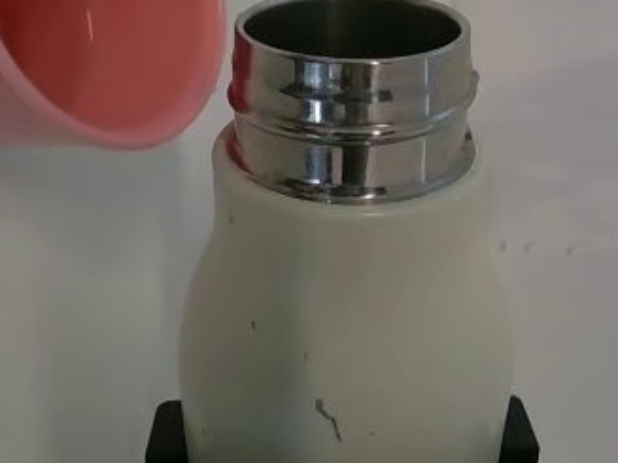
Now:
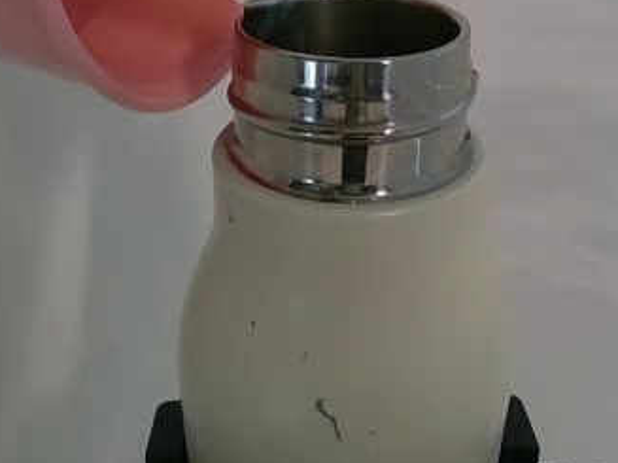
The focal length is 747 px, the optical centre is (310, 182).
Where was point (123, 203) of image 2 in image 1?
[189, 267]
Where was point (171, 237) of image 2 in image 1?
hidden
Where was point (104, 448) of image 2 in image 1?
out of view
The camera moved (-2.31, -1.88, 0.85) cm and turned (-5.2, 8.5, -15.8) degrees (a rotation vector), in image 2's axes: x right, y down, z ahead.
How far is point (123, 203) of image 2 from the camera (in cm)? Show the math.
Match in image 1: (189, 267)
Lens distortion: small
With the camera's turn undone = (189, 267) rotated by (5.2, -8.5, 15.8) degrees = (64, 149)
Shift in x = 64 - 123 = -59 px
Pixels from centre = 64 - 310 = -246 px
Depth = (focal length * move right - pixels from centre * move ahead) / shift = (747 * (-2.31) - (-246) * 0.85) / (-59) = (-1725.57 - (-209.1)) / (-59) = -1516.47 / (-59) = 25.7 cm
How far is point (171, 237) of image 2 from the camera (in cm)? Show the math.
Match in image 1: hidden, so can't triangulate
Estimated depth: about 28.7 cm
